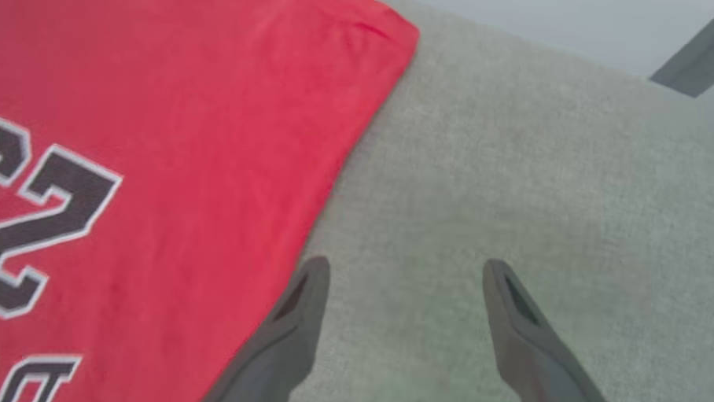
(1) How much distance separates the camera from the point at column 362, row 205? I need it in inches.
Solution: Depth: 8.3 in.
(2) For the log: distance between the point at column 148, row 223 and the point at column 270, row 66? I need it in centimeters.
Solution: Looks like 11.0 cm.
